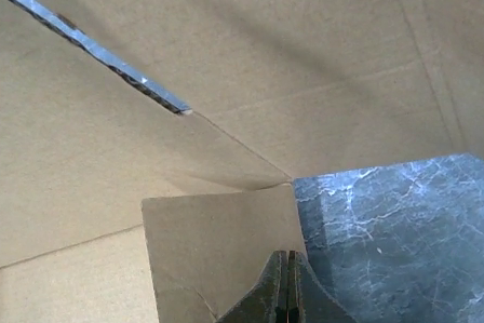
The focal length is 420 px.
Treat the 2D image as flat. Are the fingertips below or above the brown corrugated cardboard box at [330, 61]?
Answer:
In the 2D image, the fingertips are below the brown corrugated cardboard box at [330, 61].
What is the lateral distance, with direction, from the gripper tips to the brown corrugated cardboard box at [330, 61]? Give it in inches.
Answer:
Roughly 0.4 inches right.
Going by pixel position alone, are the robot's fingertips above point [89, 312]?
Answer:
Yes.
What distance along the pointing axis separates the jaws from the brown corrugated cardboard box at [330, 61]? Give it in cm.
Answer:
Close to 1.1 centimeters.
